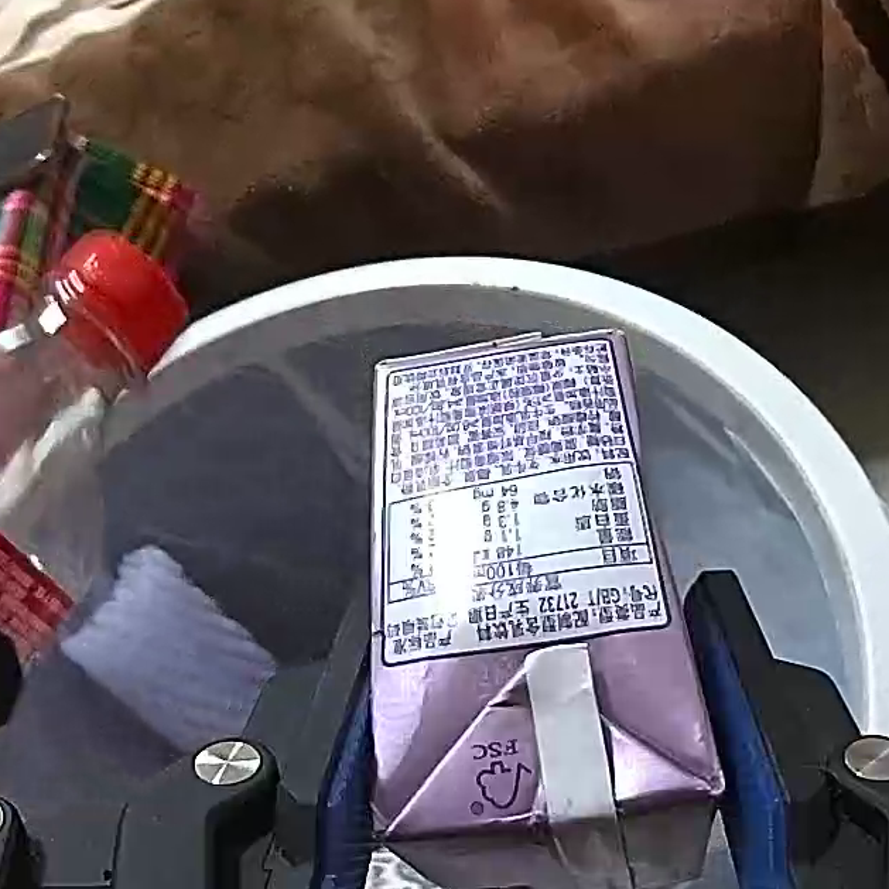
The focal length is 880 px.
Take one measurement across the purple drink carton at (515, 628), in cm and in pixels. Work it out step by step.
True size ≈ 3.5 cm
Opposite edges: (373, 652), (681, 601)
Size in the image = √((681 − 373)² + (652 − 601)²) = 312 px
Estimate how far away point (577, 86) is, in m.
0.56
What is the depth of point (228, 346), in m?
0.24
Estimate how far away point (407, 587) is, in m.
0.10
